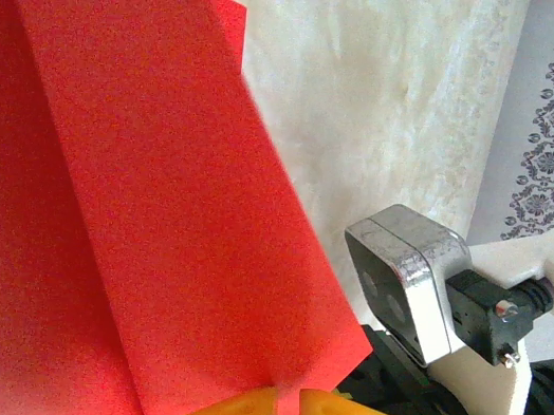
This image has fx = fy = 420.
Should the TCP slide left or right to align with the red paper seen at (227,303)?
left
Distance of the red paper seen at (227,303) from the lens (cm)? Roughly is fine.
9 centimeters
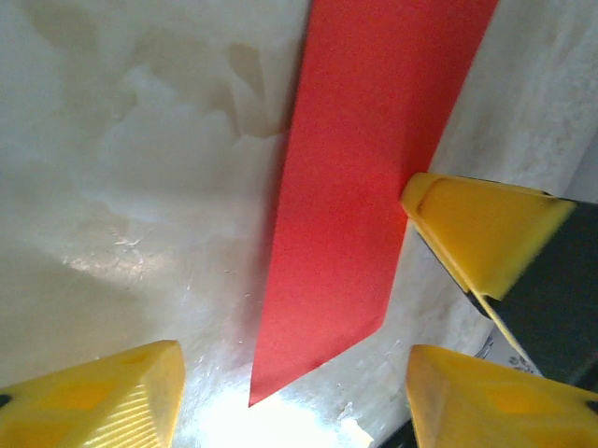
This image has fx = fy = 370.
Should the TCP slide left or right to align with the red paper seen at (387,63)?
right
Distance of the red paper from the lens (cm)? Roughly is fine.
12 centimeters
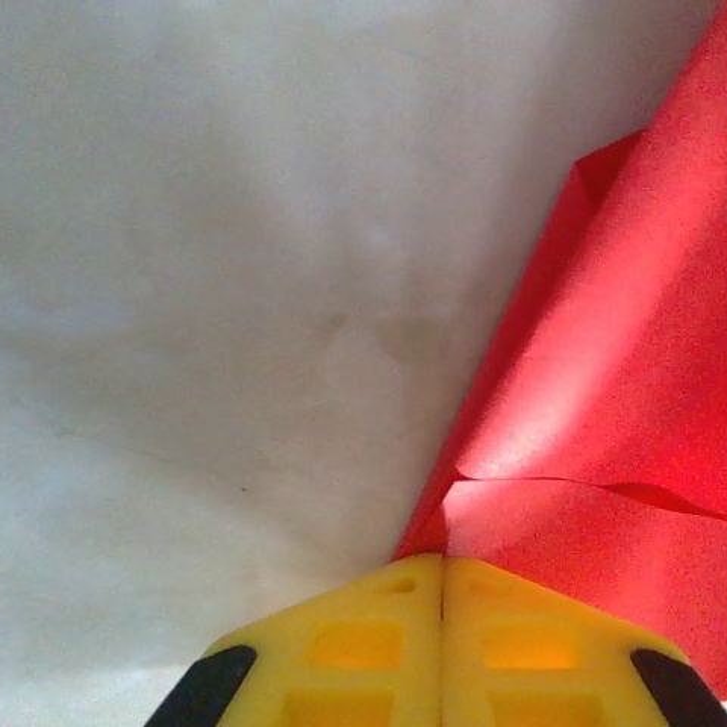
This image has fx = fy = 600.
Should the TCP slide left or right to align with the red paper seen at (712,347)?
right
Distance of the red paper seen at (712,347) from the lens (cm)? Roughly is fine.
9 centimeters
